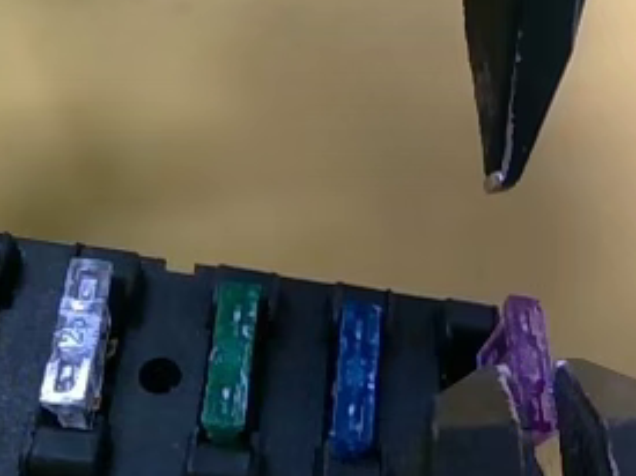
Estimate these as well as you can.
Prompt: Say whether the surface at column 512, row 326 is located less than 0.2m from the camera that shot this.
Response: Yes

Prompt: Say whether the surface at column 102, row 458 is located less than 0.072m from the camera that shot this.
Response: No

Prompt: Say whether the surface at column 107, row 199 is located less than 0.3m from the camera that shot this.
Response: Yes

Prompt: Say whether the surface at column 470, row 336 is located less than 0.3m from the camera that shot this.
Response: Yes

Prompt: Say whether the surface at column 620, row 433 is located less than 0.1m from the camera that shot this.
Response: Yes

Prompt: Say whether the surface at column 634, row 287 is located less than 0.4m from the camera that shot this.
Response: Yes

